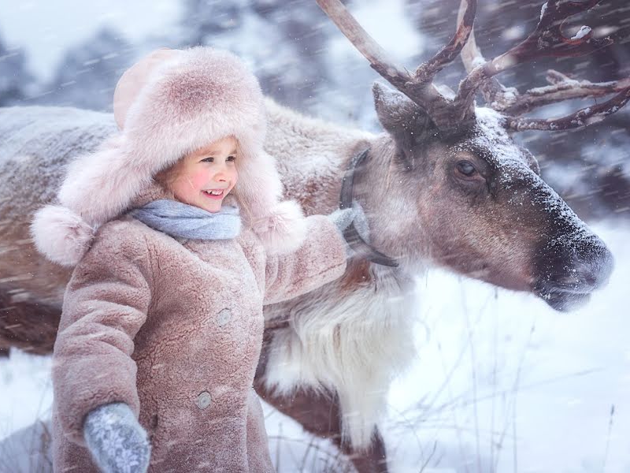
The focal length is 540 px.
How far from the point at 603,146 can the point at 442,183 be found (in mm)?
1227

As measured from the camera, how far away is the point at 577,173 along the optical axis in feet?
8.19

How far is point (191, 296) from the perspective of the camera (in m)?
1.14

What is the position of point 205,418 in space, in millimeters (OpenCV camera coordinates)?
(-229, 380, 1136)

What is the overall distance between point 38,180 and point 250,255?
1.00 m

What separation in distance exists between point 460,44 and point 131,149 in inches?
36.6

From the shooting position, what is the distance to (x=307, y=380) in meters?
1.84

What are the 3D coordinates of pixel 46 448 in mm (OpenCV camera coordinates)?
(-943, 745, 1929)

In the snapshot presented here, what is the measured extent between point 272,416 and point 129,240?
4.08 ft

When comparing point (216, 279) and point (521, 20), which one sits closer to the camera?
point (216, 279)

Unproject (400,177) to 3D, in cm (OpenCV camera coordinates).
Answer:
(28, -19, 175)

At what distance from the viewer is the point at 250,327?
1215 millimetres

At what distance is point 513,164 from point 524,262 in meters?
0.30

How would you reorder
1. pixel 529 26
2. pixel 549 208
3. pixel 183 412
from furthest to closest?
1. pixel 529 26
2. pixel 549 208
3. pixel 183 412

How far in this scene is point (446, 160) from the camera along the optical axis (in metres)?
1.67

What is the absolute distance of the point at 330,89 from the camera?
253 cm

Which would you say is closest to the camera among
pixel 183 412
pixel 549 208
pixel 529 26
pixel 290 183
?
pixel 183 412

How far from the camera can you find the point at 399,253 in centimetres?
176

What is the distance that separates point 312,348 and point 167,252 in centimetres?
78

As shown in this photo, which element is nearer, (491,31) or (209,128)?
(209,128)

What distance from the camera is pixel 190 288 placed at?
114 centimetres

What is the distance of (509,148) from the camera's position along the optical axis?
66.2 inches

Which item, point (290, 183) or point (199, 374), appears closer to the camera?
point (199, 374)
